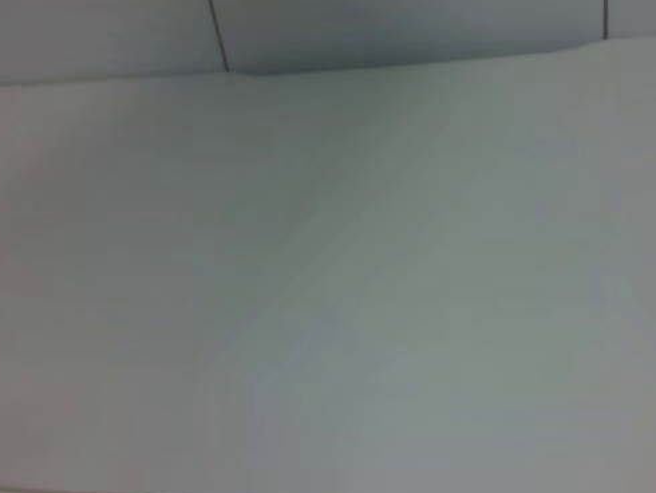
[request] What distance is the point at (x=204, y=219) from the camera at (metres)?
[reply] Its depth is about 0.597 m.
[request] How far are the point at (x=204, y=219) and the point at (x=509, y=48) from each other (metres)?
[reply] The distance is about 0.367 m.
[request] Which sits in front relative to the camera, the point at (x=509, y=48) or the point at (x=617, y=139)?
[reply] The point at (x=617, y=139), by the look of it.
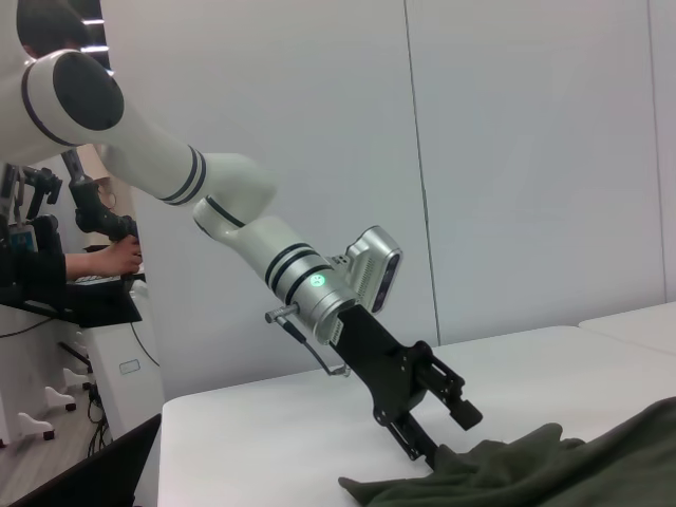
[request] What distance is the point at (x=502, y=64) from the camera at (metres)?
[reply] Its depth is about 0.910 m.
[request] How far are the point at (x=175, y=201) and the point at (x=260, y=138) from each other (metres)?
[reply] The distance is about 0.309 m.
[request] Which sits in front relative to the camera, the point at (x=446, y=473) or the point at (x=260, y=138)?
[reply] The point at (x=446, y=473), by the look of it.
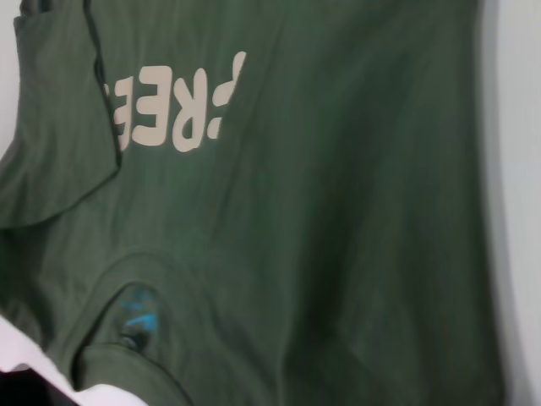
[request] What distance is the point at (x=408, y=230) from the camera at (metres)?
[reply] Its depth is about 0.209 m.
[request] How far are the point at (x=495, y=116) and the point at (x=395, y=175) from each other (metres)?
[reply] The distance is about 0.044 m.
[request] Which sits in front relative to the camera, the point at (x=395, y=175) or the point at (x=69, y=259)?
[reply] The point at (x=395, y=175), by the look of it.
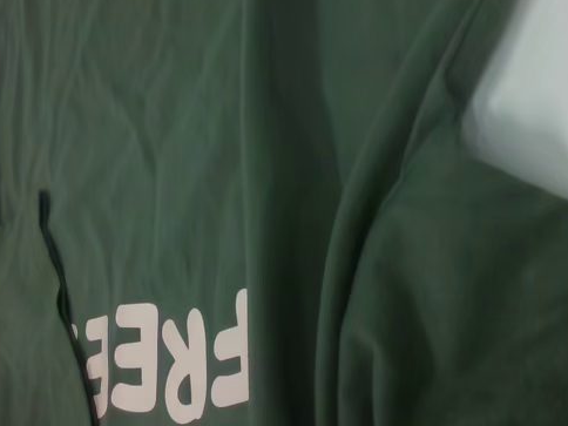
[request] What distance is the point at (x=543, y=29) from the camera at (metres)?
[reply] Its depth is about 0.219 m.
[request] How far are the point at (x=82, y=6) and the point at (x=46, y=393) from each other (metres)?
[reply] The distance is about 0.246 m.
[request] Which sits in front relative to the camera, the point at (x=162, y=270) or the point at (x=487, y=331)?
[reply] The point at (x=487, y=331), by the look of it.
